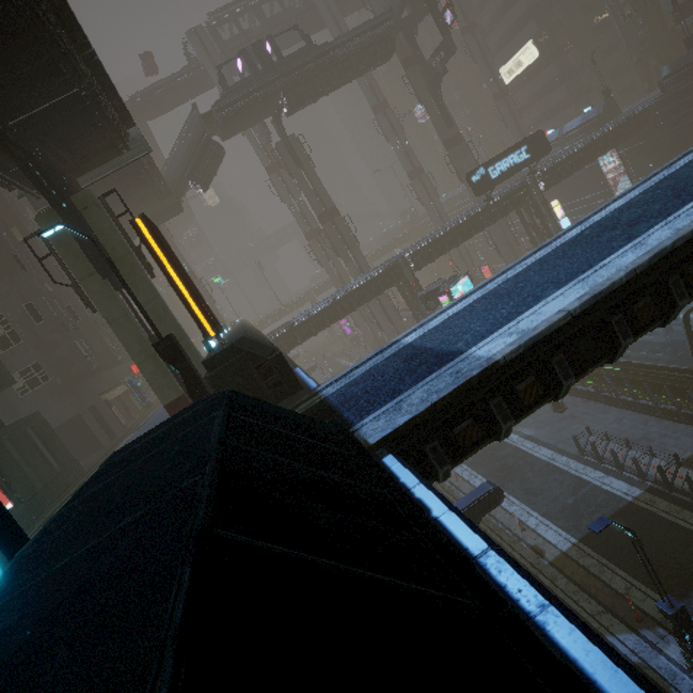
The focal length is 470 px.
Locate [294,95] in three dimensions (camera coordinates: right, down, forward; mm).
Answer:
(-4581, -21980, 40885)

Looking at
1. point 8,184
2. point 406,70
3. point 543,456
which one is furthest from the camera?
point 406,70

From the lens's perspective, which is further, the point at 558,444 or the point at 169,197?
the point at 169,197

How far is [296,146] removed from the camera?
151 feet

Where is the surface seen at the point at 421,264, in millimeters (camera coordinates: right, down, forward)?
(6190, -6811, 39029)

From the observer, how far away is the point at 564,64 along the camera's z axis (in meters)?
62.3

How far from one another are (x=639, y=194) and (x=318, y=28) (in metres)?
63.4

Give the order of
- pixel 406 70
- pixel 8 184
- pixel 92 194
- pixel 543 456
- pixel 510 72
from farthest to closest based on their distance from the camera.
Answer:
pixel 510 72, pixel 406 70, pixel 543 456, pixel 8 184, pixel 92 194

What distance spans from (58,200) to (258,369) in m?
9.76

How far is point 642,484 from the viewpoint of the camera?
1988cm

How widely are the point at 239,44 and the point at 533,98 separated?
4285 cm

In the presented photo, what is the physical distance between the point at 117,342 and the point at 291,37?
47123 millimetres

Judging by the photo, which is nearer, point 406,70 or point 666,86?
point 666,86

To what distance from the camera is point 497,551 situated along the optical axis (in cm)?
376

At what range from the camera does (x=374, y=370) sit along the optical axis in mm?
9995

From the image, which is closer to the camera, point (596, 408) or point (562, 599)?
point (562, 599)

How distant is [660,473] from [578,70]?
64.0 metres

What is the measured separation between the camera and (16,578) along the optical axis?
6.10 feet

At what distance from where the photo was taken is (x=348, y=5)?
60097 millimetres

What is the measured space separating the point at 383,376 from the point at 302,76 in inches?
1553

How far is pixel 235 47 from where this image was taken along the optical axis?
55358 mm

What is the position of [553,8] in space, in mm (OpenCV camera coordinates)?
(26796, -43807, 61503)

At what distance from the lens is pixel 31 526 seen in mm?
15622
